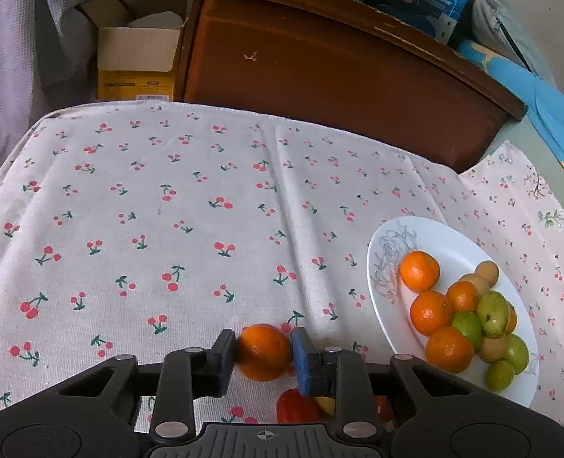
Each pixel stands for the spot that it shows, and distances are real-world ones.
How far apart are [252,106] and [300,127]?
0.06 metres

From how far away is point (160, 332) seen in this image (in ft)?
0.50

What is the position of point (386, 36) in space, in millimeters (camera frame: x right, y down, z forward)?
(112, -207, 284)

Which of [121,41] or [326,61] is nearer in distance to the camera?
[326,61]

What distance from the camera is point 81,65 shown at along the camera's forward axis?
36.2cm

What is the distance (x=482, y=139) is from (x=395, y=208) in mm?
247

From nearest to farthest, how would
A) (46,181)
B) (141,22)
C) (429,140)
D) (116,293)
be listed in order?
(116,293) < (46,181) < (429,140) < (141,22)

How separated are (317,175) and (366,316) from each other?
14.6cm

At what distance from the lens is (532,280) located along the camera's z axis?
0.32 metres

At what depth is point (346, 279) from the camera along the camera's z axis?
8.73 inches

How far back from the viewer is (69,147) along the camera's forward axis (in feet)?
0.75

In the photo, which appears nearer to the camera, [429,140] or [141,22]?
[429,140]

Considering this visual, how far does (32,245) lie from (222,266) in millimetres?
127

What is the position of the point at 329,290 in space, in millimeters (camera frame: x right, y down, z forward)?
(32, 40, 206)

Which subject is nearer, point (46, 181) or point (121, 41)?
point (46, 181)

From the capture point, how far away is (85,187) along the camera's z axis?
0.671 feet

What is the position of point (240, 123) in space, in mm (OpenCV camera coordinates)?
(-43, -113, 325)

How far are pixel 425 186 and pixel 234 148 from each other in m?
0.23

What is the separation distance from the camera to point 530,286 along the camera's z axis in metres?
0.31

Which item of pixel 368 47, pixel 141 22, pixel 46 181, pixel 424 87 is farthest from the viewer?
pixel 141 22

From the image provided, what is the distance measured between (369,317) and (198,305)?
0.11 meters

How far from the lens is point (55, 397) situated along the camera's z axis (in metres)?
0.06

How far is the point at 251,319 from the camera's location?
17.7cm
